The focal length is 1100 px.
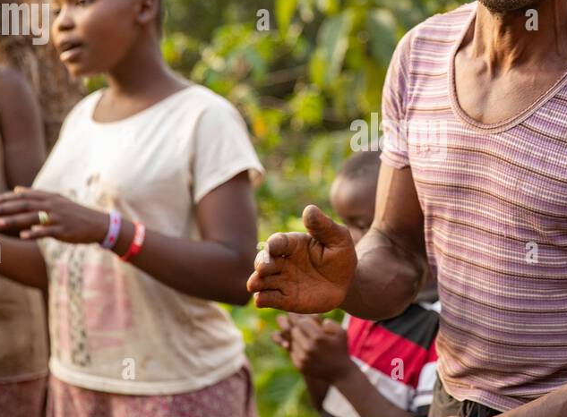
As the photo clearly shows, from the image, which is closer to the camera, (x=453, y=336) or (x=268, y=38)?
(x=453, y=336)

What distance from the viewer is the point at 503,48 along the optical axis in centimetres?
167

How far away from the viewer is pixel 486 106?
5.43 ft

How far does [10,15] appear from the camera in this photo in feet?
10.1

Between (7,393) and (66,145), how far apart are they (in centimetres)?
72

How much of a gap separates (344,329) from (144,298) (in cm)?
45

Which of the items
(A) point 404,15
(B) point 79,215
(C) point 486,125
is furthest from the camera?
(A) point 404,15

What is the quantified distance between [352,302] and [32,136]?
141 cm

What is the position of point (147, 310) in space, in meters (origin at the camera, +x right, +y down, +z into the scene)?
(-0.29, 0.22, 2.43)

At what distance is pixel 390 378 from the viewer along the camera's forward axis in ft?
7.59

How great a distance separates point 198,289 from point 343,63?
78.3 inches

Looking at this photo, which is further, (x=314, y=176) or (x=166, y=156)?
(x=314, y=176)

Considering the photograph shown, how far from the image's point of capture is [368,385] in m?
2.26

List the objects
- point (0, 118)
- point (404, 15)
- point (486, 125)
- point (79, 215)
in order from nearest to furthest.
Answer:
point (486, 125), point (79, 215), point (0, 118), point (404, 15)

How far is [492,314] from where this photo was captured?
5.48 feet

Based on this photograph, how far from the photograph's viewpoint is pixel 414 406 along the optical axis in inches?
90.2

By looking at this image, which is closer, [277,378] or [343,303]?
[343,303]

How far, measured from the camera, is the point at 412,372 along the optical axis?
7.50 feet

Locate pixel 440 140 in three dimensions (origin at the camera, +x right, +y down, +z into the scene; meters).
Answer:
(0.24, -0.11, 1.69)

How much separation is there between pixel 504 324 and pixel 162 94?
1131mm

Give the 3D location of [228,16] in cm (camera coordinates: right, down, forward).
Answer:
(-44, -157, 906)

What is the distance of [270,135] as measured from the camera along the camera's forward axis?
153 inches

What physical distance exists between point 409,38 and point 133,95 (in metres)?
0.87
